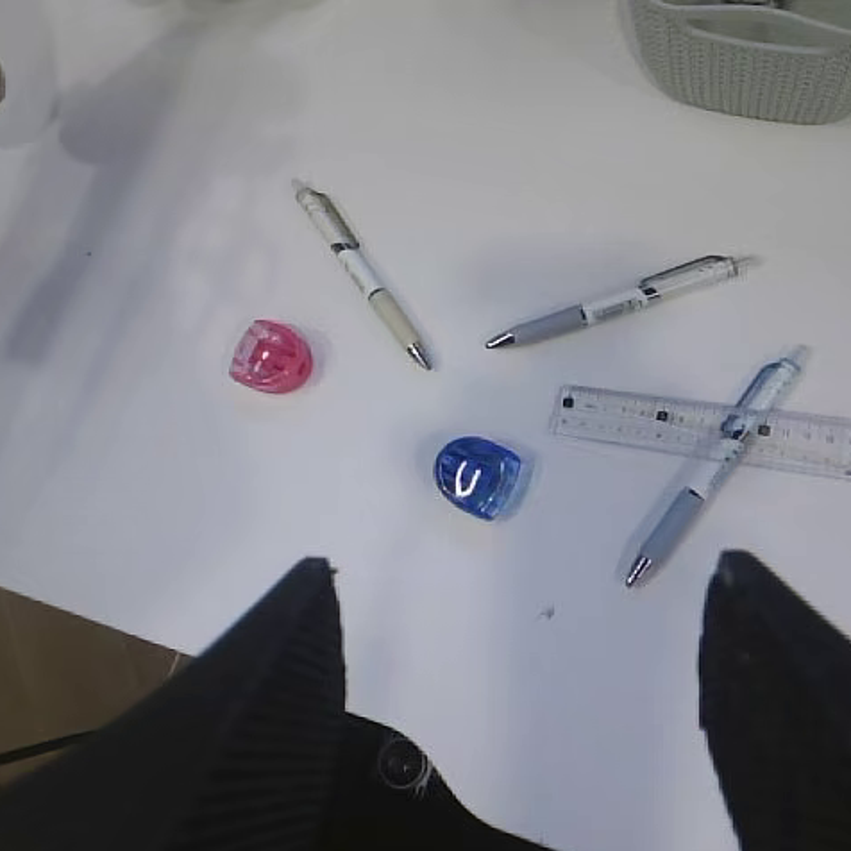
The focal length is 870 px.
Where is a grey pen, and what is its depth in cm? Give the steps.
Position in the image: (708, 472)
Edges: (625, 578), (801, 348)
Apparent size = √((801 - 625)² + (578 - 348)²) = 290 px
True size ≈ 14.7 cm
Depth = focal length × true size / apparent size = 870 × 14.7 / 290 = 44.1 cm
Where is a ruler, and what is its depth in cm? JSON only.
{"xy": [796, 442], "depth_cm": 42.8}
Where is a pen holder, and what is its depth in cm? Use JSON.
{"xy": [780, 61], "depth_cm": 42.6}
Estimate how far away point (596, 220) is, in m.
0.487
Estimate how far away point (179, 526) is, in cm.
47.3
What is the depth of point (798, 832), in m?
0.086
